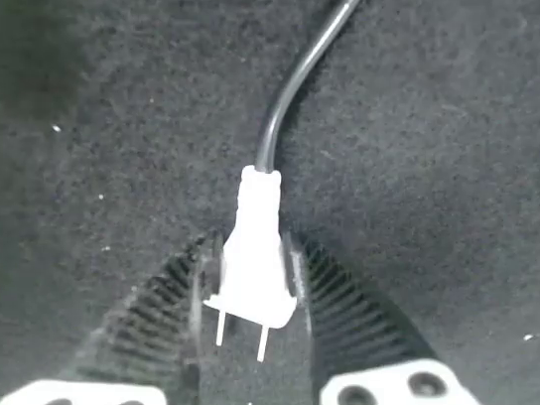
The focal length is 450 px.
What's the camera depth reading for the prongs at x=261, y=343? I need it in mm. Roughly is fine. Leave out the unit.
136

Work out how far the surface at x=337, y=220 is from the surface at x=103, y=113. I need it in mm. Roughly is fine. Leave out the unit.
63

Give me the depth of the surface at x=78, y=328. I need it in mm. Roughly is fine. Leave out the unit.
137

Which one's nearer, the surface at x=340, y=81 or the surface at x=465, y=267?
surface at x=340, y=81

